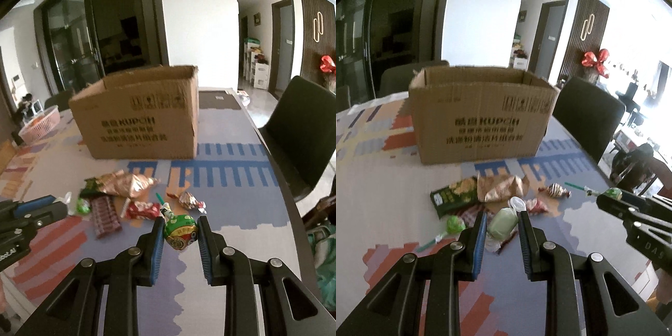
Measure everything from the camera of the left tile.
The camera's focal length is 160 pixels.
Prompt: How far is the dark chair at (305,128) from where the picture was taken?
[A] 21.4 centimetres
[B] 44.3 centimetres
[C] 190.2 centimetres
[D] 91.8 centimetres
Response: B

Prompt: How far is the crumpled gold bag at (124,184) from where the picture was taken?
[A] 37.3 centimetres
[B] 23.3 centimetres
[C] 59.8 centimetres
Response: B

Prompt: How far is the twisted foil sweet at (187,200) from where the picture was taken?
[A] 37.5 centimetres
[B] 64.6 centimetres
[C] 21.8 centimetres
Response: C

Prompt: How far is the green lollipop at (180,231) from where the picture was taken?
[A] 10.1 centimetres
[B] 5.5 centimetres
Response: A

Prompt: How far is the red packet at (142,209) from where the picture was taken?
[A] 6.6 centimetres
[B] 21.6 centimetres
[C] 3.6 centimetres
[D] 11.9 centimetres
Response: B

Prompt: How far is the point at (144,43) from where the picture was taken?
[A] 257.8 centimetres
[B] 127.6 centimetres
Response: B

